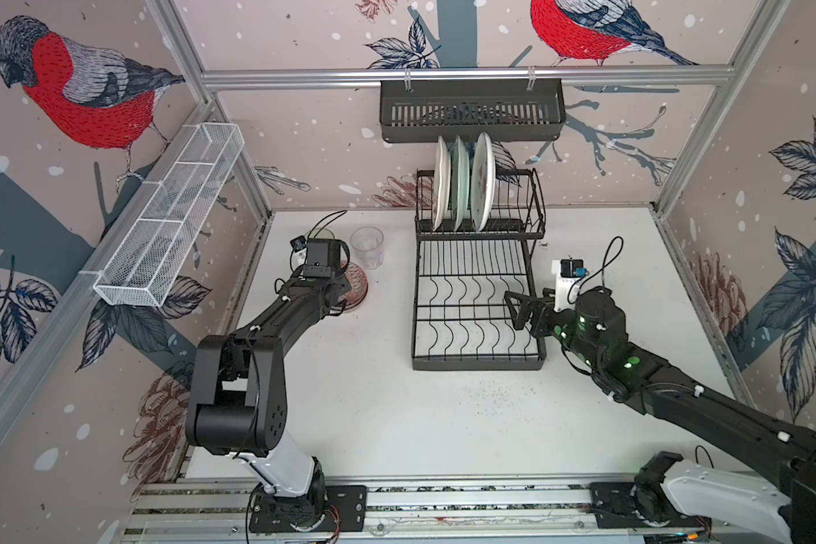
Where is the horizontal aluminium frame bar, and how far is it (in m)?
(210, 77), 0.944 m
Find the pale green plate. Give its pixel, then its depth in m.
(460, 169), 0.780 m
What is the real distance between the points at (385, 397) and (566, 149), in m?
0.79
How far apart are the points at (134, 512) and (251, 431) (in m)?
0.53
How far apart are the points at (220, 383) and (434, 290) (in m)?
0.58
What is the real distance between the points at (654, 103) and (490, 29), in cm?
45.7
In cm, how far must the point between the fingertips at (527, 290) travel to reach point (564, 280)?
11.5
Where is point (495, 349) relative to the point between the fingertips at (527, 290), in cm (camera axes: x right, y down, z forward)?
-4.8, 14.2, 10.6
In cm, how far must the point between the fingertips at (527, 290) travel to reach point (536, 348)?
18.8
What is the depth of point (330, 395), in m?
0.88
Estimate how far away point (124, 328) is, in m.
0.75
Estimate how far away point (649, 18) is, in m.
0.88
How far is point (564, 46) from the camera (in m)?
0.93
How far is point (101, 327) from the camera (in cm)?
69.8
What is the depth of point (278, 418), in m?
0.50
